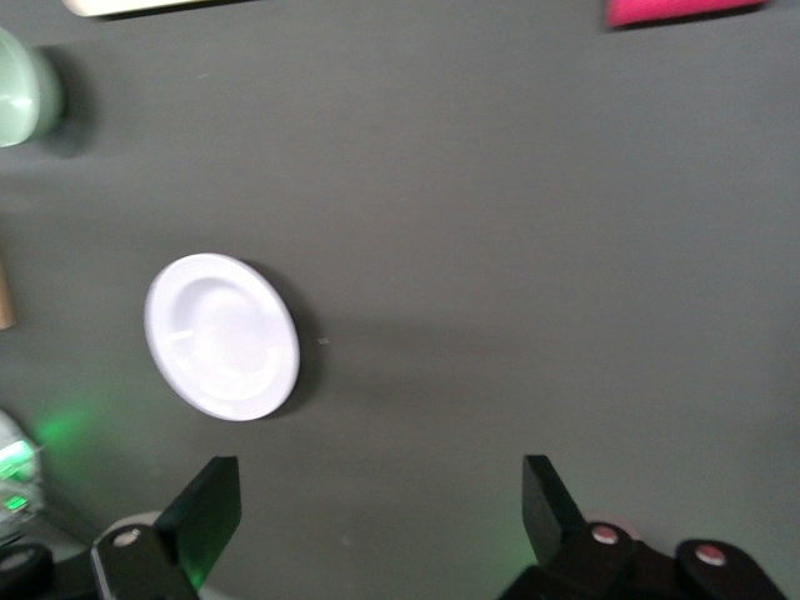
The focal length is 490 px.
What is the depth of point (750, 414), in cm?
46.2
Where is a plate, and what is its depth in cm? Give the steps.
Pixel: (220, 331)
Opposite edges: (182, 259), (261, 416)
Apparent span = sqrt((261 - 182)^2 + (416 - 259)^2) = 176 px
Real span ≈ 21.8 cm
Distance from the camera = focal length * real span / apparent span = 490 * 21.8 / 176 = 60.7 cm
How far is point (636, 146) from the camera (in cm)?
43.1
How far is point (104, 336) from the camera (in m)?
0.726
